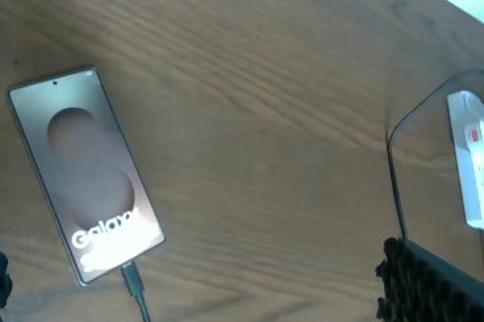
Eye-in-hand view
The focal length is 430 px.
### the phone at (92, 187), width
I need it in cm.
7.4 centimetres, roughly.

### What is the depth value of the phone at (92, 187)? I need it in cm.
About 34.1 centimetres from the camera.

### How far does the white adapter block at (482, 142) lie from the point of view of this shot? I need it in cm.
I'd say 59.7 centimetres.

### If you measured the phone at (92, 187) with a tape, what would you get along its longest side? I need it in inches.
It's 6.3 inches long.

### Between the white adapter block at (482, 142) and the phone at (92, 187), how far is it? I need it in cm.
It comes to 54.4 centimetres.

